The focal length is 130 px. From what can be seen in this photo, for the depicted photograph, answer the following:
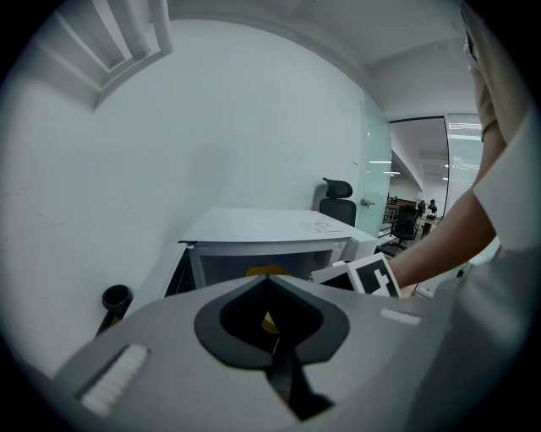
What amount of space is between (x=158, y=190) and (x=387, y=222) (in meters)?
4.381

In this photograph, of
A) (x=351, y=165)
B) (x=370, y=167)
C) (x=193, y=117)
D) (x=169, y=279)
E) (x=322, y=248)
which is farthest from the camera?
(x=370, y=167)

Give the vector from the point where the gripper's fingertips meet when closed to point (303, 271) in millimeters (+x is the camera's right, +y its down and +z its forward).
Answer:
(92, 114, 241)

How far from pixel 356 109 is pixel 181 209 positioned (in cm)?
198.4

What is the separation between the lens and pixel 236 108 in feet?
2.192

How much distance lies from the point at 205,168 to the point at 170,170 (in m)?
0.215

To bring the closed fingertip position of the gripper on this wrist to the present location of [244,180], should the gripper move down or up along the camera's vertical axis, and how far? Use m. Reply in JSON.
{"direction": "up", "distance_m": 0.274}

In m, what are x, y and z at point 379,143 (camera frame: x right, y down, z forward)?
(1.517, -1.001, 1.313)

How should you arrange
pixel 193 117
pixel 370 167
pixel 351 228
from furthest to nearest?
pixel 370 167
pixel 193 117
pixel 351 228

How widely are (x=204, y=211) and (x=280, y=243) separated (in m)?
0.680

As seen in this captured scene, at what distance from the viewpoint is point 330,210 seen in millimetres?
914

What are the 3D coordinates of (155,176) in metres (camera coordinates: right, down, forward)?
(-0.671, -0.224, 0.587)

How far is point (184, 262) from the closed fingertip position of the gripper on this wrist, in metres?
0.137

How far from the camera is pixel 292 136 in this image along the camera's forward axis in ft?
2.808

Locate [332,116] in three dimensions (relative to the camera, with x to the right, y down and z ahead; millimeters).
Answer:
(589, -933, 953)

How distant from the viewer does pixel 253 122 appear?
733 mm

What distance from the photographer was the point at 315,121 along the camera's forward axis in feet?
2.954

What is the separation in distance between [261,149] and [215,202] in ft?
1.526

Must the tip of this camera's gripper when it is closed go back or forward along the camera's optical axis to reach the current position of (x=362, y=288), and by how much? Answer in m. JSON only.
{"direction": "back", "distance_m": 0.021}

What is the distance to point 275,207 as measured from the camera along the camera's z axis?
937mm

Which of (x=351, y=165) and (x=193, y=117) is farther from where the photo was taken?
(x=351, y=165)

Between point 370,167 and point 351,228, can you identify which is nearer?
point 351,228

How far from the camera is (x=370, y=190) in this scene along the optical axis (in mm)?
1373

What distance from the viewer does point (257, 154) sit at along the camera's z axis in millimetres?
798

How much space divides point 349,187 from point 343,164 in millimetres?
286

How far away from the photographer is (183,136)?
59.8cm
